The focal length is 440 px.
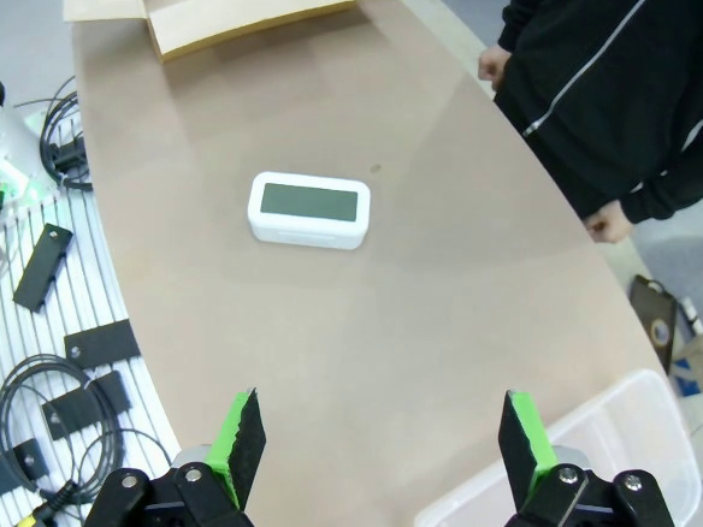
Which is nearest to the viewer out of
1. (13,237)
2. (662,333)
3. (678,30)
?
(678,30)

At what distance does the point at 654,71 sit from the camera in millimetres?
450

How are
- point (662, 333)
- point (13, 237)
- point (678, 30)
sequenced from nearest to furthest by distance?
point (678, 30), point (13, 237), point (662, 333)

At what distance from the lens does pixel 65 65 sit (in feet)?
5.395

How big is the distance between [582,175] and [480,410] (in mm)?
424

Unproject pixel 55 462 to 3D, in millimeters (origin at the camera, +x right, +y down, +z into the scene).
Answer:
(-448, 296, 502)

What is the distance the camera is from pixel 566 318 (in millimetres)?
516

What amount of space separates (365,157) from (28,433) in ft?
2.183

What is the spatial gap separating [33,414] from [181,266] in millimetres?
377

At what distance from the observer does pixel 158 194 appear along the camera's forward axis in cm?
52.4

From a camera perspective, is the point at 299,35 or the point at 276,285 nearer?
the point at 276,285

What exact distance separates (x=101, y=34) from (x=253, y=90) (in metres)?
0.357

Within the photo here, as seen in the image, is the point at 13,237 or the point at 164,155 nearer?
the point at 164,155

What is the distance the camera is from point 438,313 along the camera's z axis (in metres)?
0.502

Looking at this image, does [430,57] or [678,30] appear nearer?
[678,30]

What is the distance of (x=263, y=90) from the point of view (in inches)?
23.68

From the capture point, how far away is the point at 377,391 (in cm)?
46.1

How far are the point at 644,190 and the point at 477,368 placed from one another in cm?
45.2

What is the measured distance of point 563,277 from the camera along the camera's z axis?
53.8 centimetres

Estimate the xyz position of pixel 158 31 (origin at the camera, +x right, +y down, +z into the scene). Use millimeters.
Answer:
(-260, -313, 491)

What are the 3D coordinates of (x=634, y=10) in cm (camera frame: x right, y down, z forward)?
(37.9, -34.6, 42.8)

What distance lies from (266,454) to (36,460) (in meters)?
0.406

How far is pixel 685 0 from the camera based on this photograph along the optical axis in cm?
36.3
